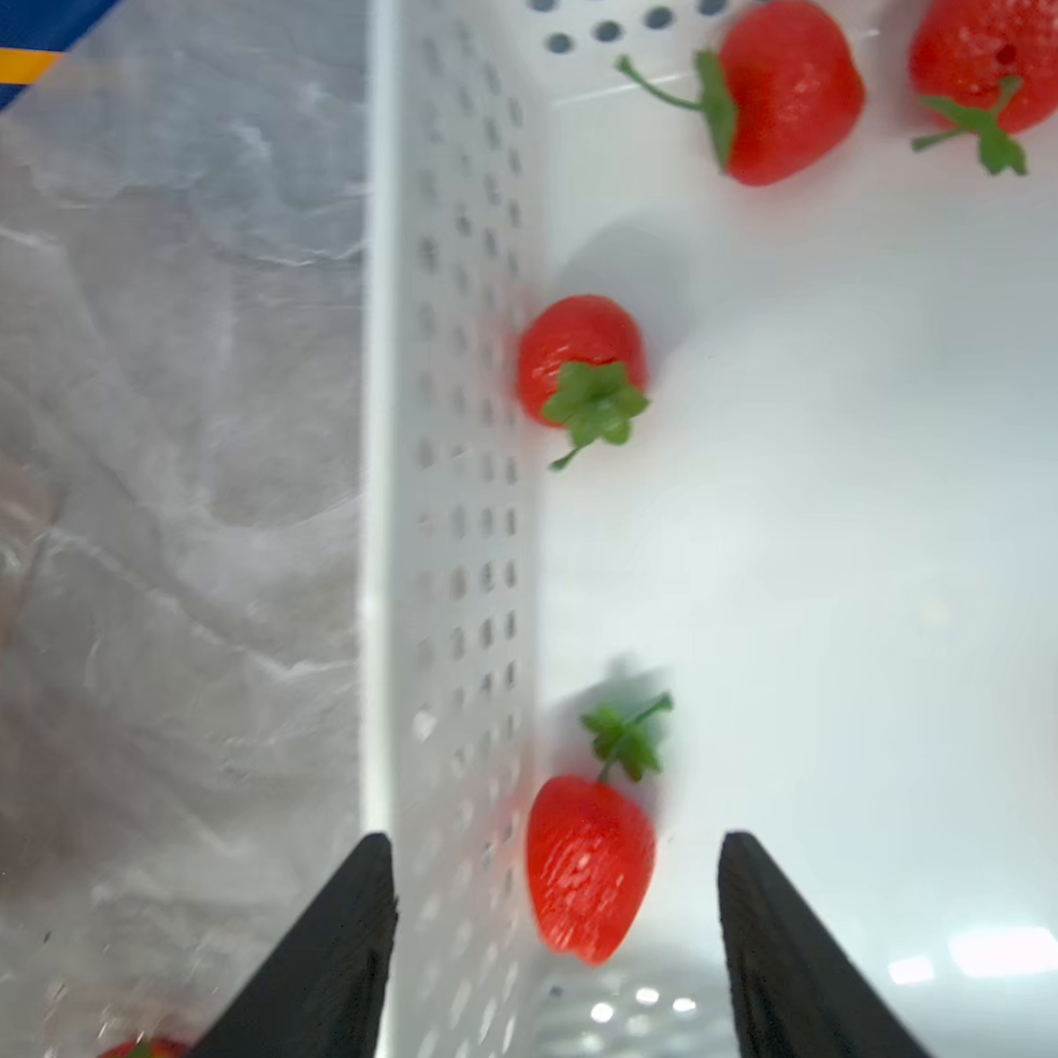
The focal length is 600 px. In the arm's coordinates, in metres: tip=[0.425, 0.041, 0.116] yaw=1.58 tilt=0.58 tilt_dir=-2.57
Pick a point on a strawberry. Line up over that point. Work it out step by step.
Strawberry: pixel (588, 867)
Going straight down, the gripper lands at: (666, 703)
Error right in the image ≈ -0.015 m
Error up in the image ≈ -0.036 m
Image right, in the arm's axes = (cos(yaw), sin(yaw)) = (cos(1.58), sin(1.58)) = (-0.009, 1.000)
Image up, in the arm's axes = (-sin(yaw), cos(yaw)) = (-1.000, -0.009)
Move = error right × image right + error up × image up = -0.015 × (-0.009, 1.000) + (-0.036) × (-1.000, -0.009) = (0.036, -0.015) m
New position = tip + move = (0.425, 0.041) + (0.036, -0.015) = (0.461, 0.026) m
Distance to move = √(0.036² + (-0.015)²) = 0.039 m
Lined up before moving (within 0.02 m)? 0.039 ≥ 0.02, so no
